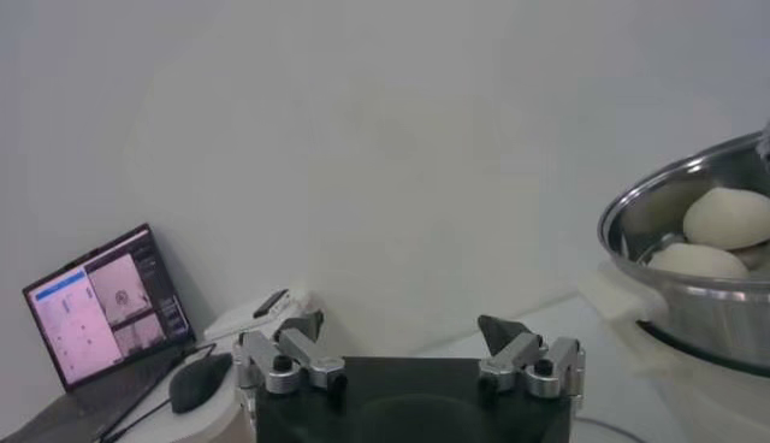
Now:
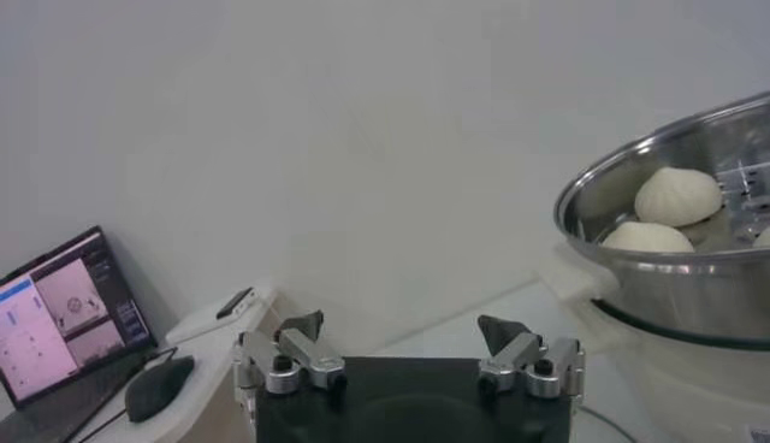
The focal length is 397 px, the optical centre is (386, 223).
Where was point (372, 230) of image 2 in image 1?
[407, 238]
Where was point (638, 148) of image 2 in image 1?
[688, 166]
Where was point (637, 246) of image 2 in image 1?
[687, 268]
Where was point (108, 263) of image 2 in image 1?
[155, 259]
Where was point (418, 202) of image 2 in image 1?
[454, 212]
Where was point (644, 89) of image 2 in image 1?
[694, 104]
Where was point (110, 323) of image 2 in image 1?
[153, 316]
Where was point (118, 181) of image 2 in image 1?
[167, 181]
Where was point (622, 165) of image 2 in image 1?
[670, 183]
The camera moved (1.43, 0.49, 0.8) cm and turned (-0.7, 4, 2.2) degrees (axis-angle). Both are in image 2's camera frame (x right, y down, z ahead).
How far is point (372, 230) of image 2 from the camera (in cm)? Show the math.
Match in image 1: (407, 238)
Lens distortion: small
Without the rotation = (407, 238) rotated by (0.7, -4, -2.2) degrees = (380, 233)
Shift in x = 380 − 372 = 8 px, too small to triangulate
Depth by eye ≈ 70.4 cm
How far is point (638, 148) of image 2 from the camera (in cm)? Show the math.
Match in image 1: (688, 166)
Lens distortion: small
Without the rotation = (688, 166) rotated by (0.7, -4, -2.2) degrees = (645, 153)
Shift in x = 645 − 638 = 7 px, too small to triangulate
Depth by eye ≈ 44.2 cm
